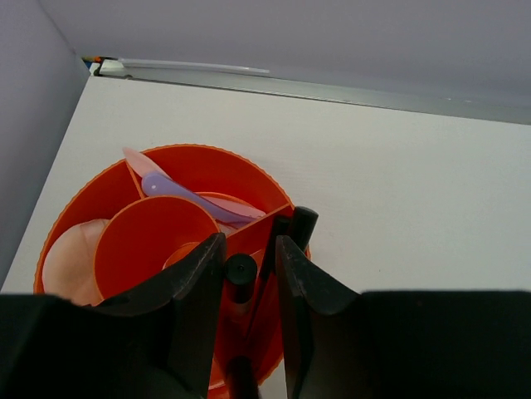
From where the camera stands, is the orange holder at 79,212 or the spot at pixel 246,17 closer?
I'd say the orange holder at 79,212.
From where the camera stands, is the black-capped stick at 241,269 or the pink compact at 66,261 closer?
I'd say the black-capped stick.
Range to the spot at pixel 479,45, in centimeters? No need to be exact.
Estimated at 28 centimeters.
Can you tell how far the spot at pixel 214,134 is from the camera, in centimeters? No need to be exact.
The camera is 31 centimeters from the spot at pixel 214,134.
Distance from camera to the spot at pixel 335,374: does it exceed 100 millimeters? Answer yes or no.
no
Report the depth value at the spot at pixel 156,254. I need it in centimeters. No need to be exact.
Estimated at 19 centimeters.
